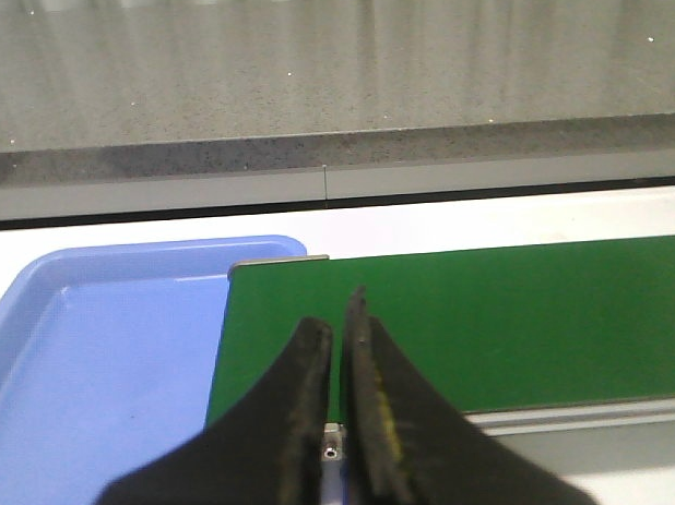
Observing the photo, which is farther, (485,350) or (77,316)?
(77,316)

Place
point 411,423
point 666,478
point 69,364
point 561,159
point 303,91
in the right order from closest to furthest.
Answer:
point 411,423, point 666,478, point 69,364, point 561,159, point 303,91

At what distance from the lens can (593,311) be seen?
0.363m

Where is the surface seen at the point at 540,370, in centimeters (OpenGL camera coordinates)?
(12.2, -7.1, -32.8)

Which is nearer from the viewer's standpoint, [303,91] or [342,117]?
[342,117]

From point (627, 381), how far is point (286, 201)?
15.35 inches

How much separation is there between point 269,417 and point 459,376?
27.0cm

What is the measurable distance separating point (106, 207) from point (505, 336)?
1.490ft

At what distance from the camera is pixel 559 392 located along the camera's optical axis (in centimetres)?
31.5

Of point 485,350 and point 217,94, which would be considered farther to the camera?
point 217,94

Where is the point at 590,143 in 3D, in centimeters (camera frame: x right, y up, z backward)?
(26.8, 11.6, -56.6)

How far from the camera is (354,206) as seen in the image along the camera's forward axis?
61.3 centimetres

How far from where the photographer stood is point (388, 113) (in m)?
0.581

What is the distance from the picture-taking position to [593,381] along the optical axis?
0.319 meters

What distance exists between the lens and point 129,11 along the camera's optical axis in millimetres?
1021

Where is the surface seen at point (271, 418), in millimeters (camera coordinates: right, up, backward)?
(-9, -23, -76)

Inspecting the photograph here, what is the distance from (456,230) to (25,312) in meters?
0.412

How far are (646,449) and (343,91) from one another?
47.6cm

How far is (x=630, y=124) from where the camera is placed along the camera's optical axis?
0.553 meters

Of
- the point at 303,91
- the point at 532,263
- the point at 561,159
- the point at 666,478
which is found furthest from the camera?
the point at 303,91

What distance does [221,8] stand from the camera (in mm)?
1017

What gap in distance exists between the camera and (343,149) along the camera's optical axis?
0.563 m
